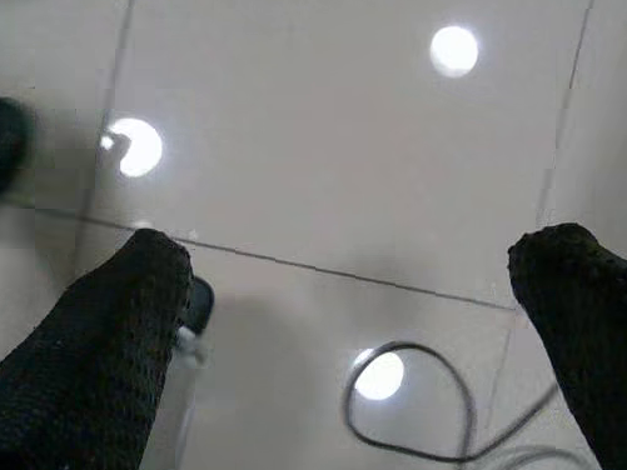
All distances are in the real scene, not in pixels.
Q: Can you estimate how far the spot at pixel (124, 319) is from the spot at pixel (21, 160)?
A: 58.6 centimeters
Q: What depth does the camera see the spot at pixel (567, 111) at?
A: 67.9 centimeters
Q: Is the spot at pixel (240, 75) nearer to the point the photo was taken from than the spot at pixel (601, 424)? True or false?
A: false
